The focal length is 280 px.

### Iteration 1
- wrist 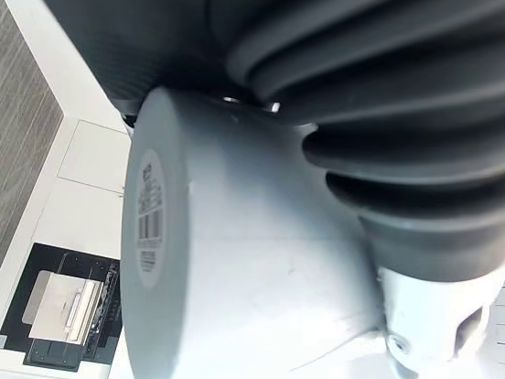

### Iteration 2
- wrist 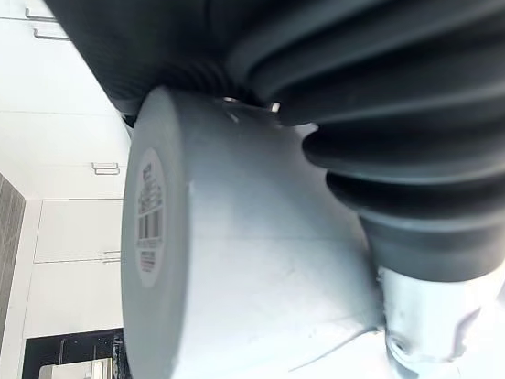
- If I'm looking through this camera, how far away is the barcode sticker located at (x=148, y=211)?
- 3 inches
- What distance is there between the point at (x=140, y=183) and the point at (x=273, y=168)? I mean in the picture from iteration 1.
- 2 inches
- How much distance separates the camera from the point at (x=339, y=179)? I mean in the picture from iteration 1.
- 3 inches
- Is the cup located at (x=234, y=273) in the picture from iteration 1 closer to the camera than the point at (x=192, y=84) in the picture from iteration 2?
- yes
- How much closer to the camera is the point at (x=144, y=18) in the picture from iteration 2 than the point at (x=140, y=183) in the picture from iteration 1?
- 1 inch
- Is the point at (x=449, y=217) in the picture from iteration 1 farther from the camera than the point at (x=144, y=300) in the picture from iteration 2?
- no
